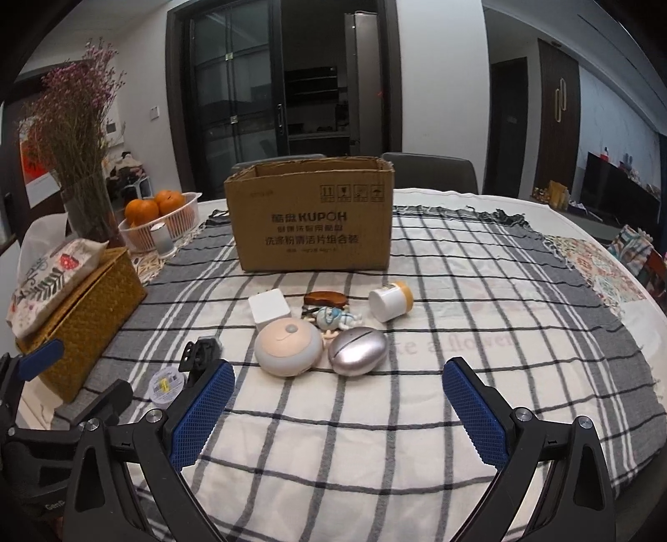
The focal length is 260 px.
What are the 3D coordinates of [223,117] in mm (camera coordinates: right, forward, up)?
(-784, 1364, 1172)

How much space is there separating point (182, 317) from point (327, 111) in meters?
3.715

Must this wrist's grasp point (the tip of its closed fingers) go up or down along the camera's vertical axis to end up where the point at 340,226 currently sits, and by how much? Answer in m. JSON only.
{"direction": "up", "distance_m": 0.119}

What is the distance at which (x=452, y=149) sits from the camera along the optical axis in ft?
4.441

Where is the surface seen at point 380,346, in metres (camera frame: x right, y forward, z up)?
(0.041, 0.240, -0.057)

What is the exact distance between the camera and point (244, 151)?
1.526 m

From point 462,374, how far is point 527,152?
3.245 metres

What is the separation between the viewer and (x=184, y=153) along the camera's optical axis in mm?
1447

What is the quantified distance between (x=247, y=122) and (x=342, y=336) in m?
1.735

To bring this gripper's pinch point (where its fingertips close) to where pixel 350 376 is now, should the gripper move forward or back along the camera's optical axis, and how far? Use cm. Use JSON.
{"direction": "forward", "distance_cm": 10.3}

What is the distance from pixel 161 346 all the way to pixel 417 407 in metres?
0.312

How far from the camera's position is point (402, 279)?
14.50 inches

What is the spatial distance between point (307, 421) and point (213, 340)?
136mm

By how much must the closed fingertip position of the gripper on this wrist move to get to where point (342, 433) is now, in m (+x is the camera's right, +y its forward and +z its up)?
(0.004, 0.065, -0.088)

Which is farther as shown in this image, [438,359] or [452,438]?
[438,359]

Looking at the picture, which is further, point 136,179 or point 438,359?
point 136,179

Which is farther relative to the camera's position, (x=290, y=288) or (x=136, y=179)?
(x=136, y=179)

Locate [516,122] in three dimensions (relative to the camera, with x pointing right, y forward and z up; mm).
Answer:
(2094, 1981, 1925)

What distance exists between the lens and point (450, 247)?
1.446 feet

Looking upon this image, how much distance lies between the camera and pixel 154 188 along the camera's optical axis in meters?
1.537

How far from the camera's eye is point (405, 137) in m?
1.344

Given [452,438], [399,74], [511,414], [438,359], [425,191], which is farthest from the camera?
[399,74]

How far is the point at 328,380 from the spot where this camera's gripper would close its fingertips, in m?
0.125

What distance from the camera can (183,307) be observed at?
1.110ft

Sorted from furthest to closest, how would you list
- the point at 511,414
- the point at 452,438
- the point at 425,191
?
1. the point at 425,191
2. the point at 452,438
3. the point at 511,414

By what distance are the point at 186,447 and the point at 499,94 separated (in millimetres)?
3725

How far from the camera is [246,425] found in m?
0.199
